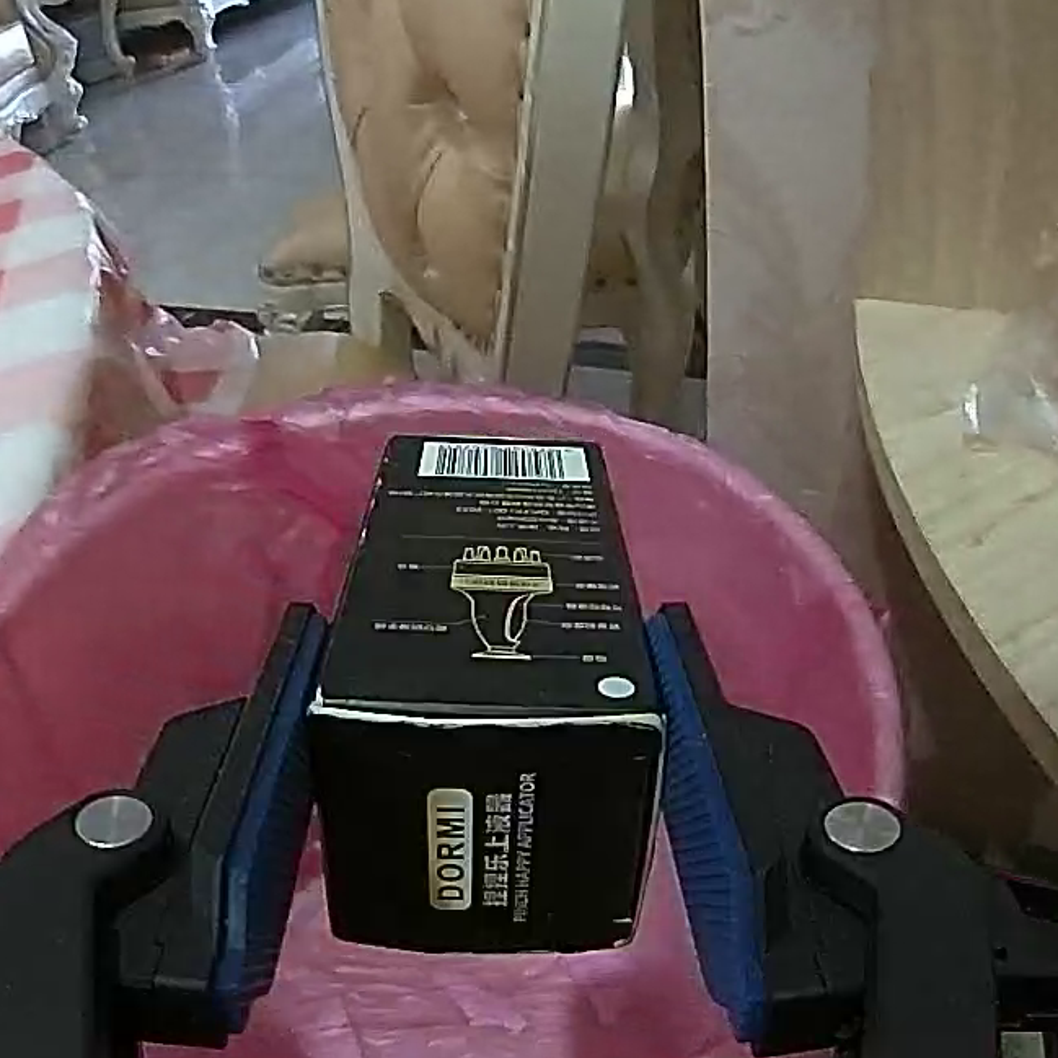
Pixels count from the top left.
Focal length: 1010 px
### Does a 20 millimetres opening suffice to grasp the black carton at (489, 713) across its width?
No.

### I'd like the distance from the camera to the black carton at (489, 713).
Roughly 97 millimetres.

